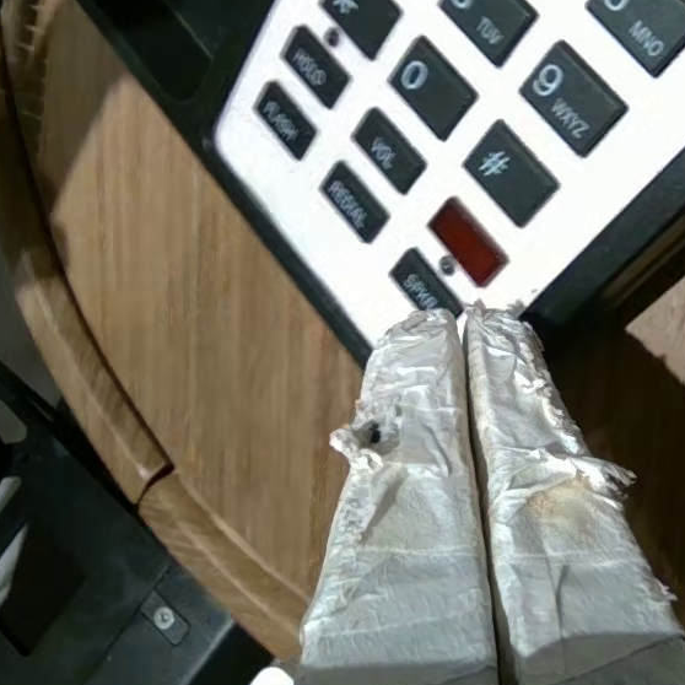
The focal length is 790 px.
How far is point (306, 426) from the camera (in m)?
0.211
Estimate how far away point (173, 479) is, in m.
0.236
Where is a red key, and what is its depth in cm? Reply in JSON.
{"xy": [469, 242], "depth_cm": 13.6}
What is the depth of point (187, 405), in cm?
23.1
